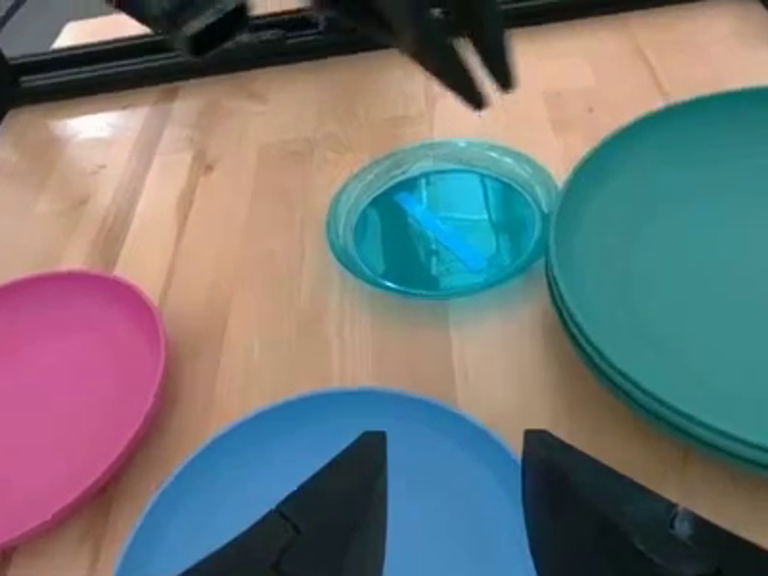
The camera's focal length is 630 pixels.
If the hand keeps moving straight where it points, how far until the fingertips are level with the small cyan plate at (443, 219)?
Roughly 0.331 metres ahead of the tips.

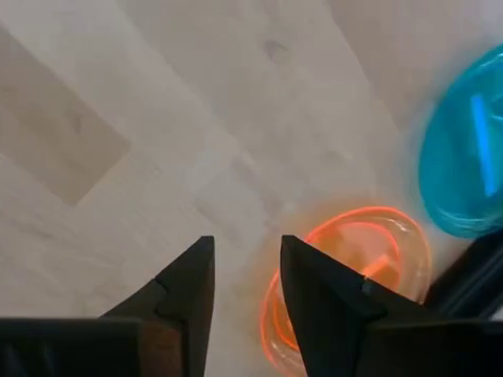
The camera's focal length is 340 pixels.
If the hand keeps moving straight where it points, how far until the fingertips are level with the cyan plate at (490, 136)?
Roughly 0.176 metres ahead of the tips.

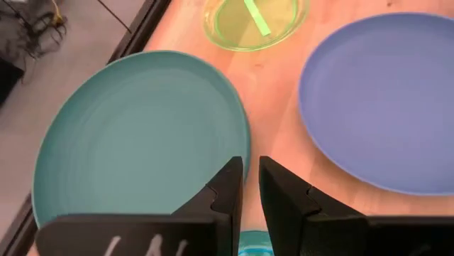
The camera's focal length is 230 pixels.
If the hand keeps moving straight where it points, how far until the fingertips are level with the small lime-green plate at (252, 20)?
Roughly 0.285 metres ahead of the tips.

